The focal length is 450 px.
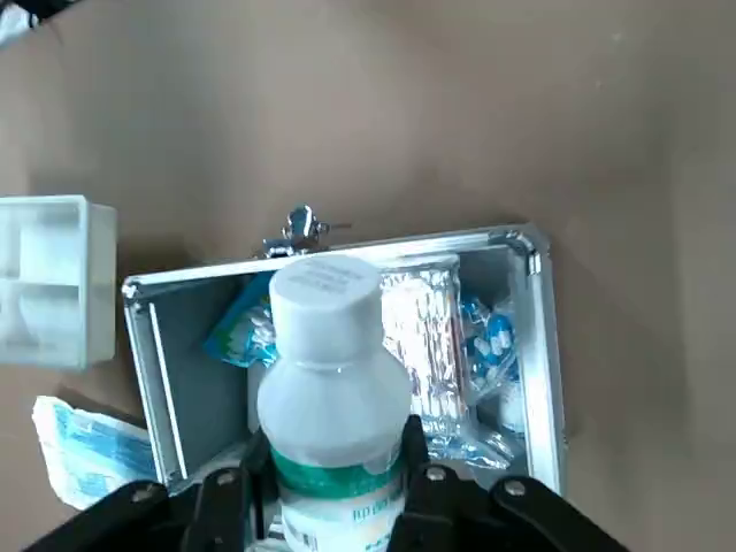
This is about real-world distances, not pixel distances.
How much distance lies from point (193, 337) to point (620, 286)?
11.42 inches

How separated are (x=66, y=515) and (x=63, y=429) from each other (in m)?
0.134

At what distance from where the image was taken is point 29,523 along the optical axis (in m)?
0.607

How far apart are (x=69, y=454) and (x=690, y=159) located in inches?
26.38

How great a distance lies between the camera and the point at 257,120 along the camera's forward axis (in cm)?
36.6

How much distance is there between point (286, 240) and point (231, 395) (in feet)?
0.586

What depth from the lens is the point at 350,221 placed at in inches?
13.59

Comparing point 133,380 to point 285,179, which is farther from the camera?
point 133,380

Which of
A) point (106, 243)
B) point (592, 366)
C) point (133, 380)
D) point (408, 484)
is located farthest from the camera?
point (133, 380)

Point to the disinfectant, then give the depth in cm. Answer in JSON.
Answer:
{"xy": [334, 404], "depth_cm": 11.0}

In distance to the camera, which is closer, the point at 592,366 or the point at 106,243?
the point at 592,366

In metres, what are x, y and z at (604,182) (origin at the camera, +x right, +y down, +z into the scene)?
(0.144, -0.059, 0.272)

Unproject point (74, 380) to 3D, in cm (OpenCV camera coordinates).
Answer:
(-34.8, 12.0, 52.1)

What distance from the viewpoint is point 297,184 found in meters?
0.360

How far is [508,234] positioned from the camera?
0.184m

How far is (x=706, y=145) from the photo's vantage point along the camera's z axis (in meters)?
0.249

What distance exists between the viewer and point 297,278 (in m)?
0.114

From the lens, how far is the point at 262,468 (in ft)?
0.384
